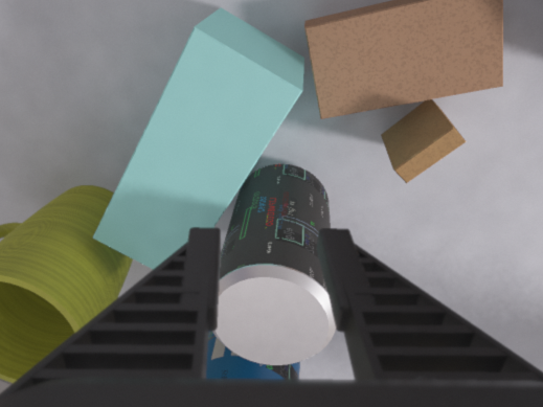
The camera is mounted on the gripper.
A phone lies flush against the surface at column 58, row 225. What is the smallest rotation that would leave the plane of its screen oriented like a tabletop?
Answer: ~87°.
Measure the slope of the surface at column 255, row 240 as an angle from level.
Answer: ~90°.
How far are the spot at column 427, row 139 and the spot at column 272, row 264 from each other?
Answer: ~4.4 in.
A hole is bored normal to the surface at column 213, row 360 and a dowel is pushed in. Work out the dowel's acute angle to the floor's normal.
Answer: ~90°.
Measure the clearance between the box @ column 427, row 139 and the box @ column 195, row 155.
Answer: ~2.7 in.
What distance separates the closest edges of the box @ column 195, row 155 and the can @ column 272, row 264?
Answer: ~0.4 in.
